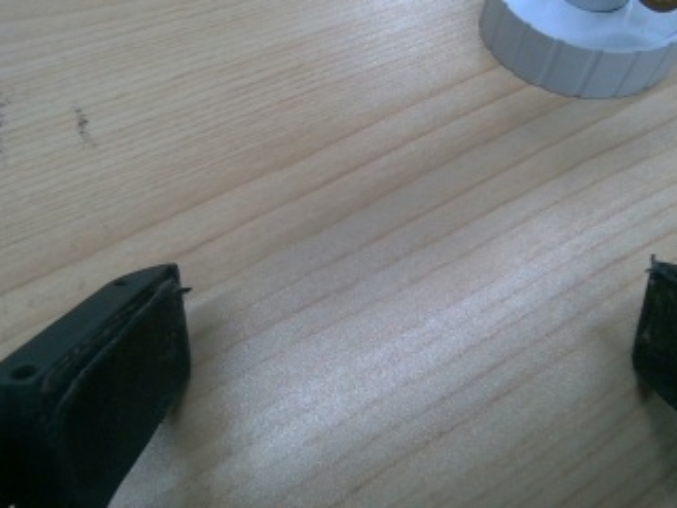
depth of the spot at (x=127, y=278)	7.9 cm
camera-nearest of the spot at (x=85, y=333) and the spot at (x=94, y=96)	the spot at (x=85, y=333)
nearer the camera, the spot at (x=301, y=428) or the spot at (x=309, y=70)	the spot at (x=301, y=428)
farthest of the spot at (x=322, y=94) and the spot at (x=248, y=348)	the spot at (x=322, y=94)
the spot at (x=309, y=70) / the spot at (x=85, y=333) distance	9.8 cm
real distance the spot at (x=322, y=94) to the spot at (x=127, y=278)	7.6 cm
